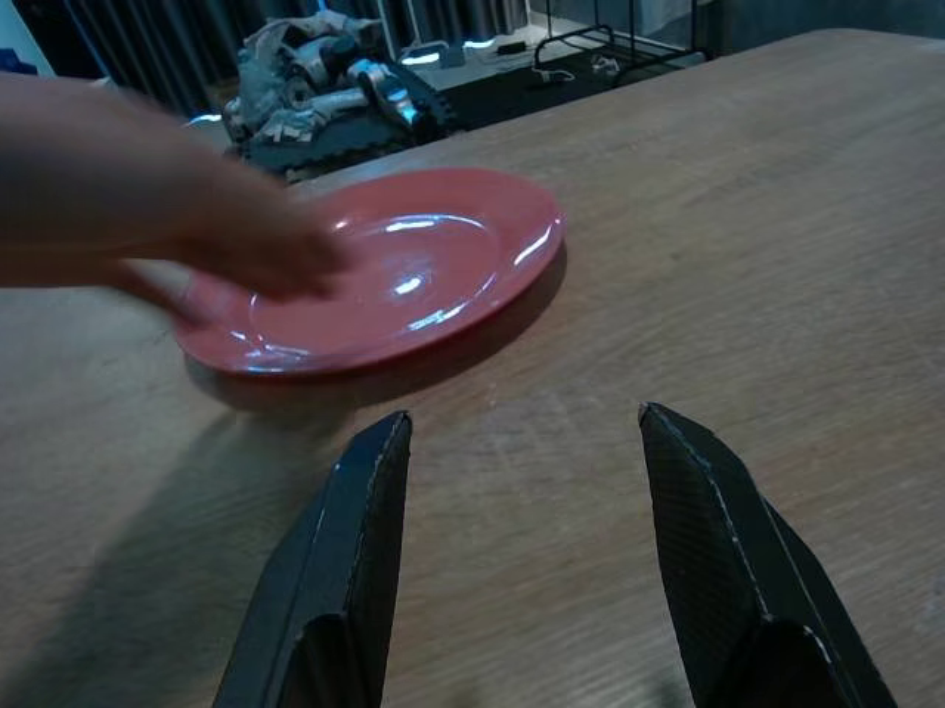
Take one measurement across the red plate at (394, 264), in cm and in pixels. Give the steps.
True size ≈ 20.7 cm
Opposite edges: (177, 337), (561, 209)
Apparent size = √((561 − 177)² + (337 − 209)²) = 405 px
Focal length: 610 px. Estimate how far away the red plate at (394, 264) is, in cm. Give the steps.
Distance from the camera = focal length × true size / apparent size = 610 × 20.7 / 405 = 31.2 cm
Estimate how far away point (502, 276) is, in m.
0.304
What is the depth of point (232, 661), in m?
0.063
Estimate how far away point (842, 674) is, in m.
0.061
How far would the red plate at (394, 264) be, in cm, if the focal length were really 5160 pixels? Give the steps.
Distance from the camera = focal length × true size / apparent size = 5160 × 20.7 / 405 = 263.7 cm
